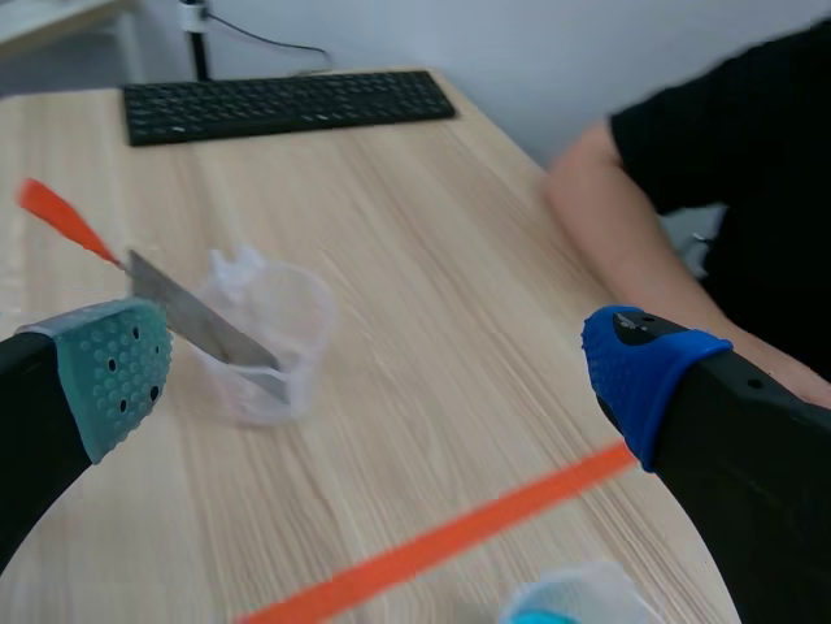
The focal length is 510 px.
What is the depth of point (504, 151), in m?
0.664
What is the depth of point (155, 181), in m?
0.524
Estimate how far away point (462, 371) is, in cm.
41.7
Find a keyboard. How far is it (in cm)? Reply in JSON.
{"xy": [165, 113], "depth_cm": 58.4}
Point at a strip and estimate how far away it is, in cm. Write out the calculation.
Pixel: (353, 585)
Endpoints: (431, 530), (445, 559)
Size in the image = sqrt((445 - 431)**2 + (559 - 530)**2) = 32 px
Real size ~ 1.9 cm
Depth = focal length * real size / size in the image = 510 * 1.9 / 32 = 30.3 cm
